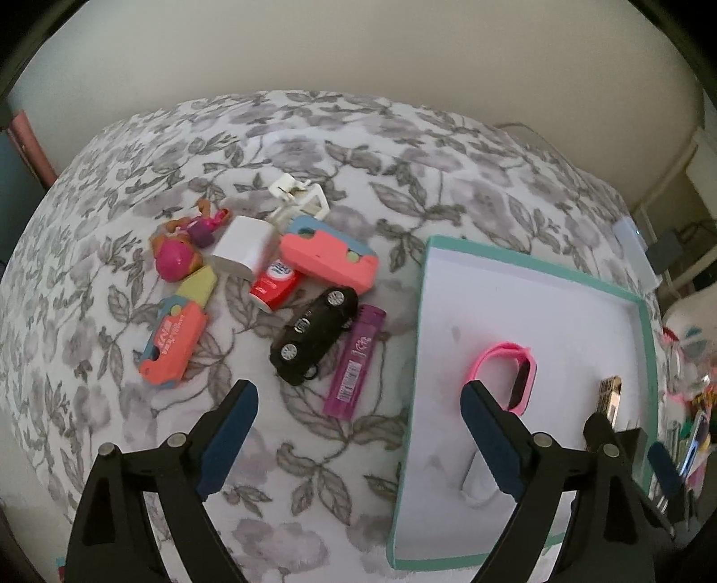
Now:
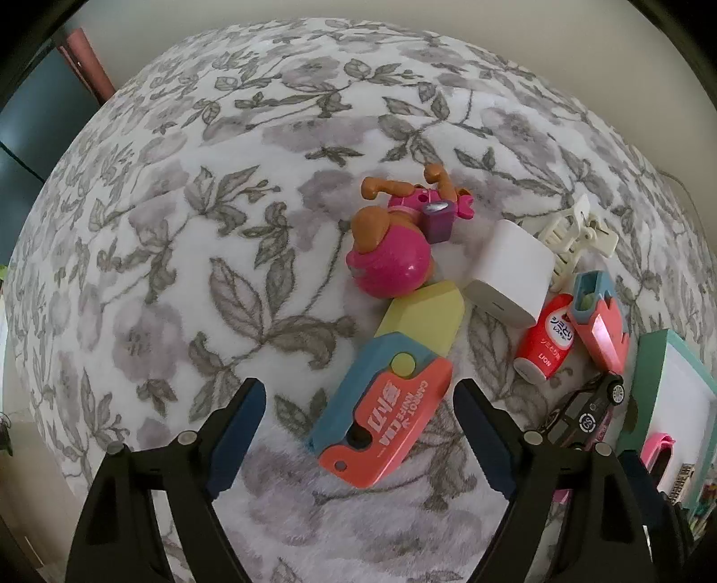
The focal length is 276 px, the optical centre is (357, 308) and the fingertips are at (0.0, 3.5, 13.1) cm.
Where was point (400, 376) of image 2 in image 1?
[173, 316]
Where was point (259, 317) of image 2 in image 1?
[127, 310]
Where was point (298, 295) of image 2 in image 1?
[143, 294]
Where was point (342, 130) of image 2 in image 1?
[171, 197]
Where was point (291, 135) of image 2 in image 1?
[146, 207]
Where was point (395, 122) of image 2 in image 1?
[198, 181]
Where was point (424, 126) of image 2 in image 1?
[214, 177]
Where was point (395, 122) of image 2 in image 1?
[197, 181]
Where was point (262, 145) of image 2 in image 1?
[133, 217]
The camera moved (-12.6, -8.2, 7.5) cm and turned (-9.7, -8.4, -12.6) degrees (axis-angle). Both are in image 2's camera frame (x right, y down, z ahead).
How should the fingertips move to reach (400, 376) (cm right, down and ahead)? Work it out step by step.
Same point in image 1: (173, 316)
Lens distortion: too large to triangulate
Depth by eye ~ 11.5 cm
Right of the camera = (x - centre x) * depth / focal length = (400 - 357) * 11.5 / 276 = 1.8 cm
Down from the camera = (y - centre y) * depth / focal length = (376 - 308) * 11.5 / 276 = 2.8 cm
From the fingertips = (right, down, depth) - fingertips = (1.8, 2.8, 11.5) - (0.0, 3.5, 13.1) = (1.8, -0.7, -1.6) cm
Would closing now pinch that exact spot? yes
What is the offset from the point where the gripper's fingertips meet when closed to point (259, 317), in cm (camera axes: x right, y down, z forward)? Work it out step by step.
Same point in image 1: (127, 310)
Lens distortion: too large to triangulate
Depth by eye ~ 14.1 cm
Right of the camera ~ -5.2 cm
Down from the camera ~ 0.5 cm
From the fingertips = (right, down, depth) - fingertips = (-5.2, 0.5, 14.1) - (0.0, 3.5, 13.1) = (-5.2, -3.0, 1.0) cm
Would closing now pinch that exact spot? no
